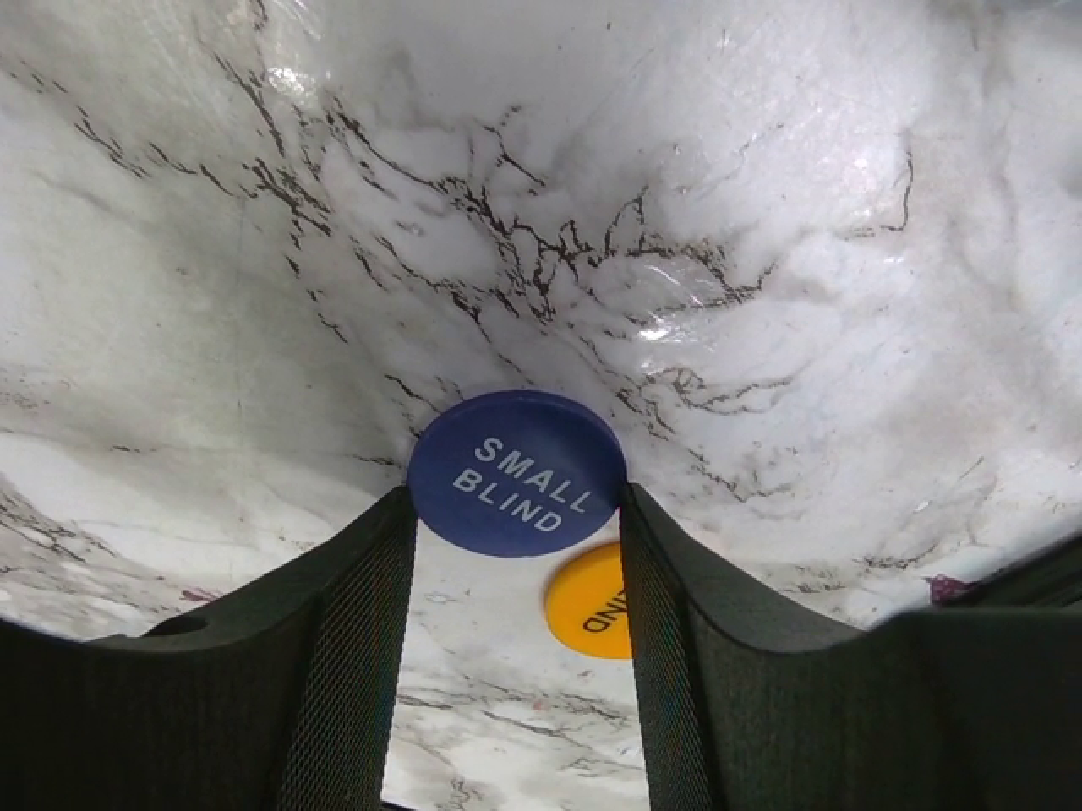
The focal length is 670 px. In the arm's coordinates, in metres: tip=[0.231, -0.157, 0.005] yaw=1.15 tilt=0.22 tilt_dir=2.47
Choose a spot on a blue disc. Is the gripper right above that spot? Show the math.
Blue disc: at (516, 472)
Spot straight below the gripper: (516, 497)
Error right in the image ~ 0.000 m
Error up in the image ~ 0.010 m
Image right, in the arm's axes = (cos(yaw), sin(yaw)) = (cos(1.15), sin(1.15)) = (0.408, 0.913)
Image up, in the arm's axes = (-sin(yaw), cos(yaw)) = (-0.913, 0.408)
Move = error right * image right + error up * image up = 0.000 * (0.408, 0.913) + 0.010 * (-0.913, 0.408) = (-0.009, 0.004) m
New position = tip + move = (0.231, -0.157) + (-0.009, 0.004) = (0.222, -0.153) m
Distance to move = sqrt((-0.009)**2 + 0.004**2) = 0.010 m
Lined up (within 0.02 m)? 0.010 < 0.02, so yes
